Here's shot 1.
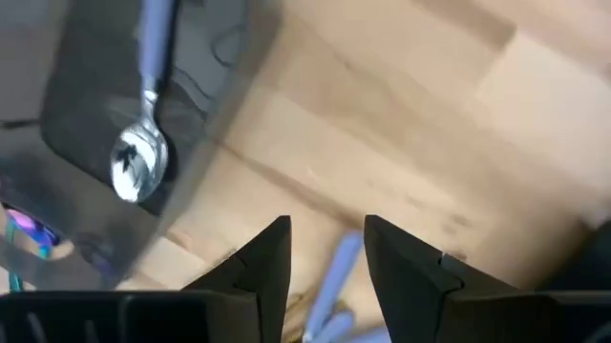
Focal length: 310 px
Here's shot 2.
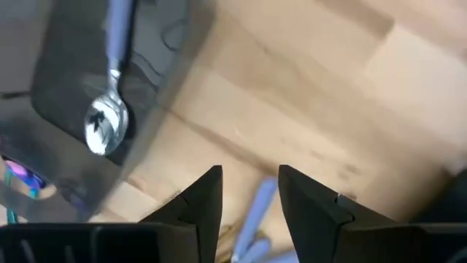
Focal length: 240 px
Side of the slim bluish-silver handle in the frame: left.
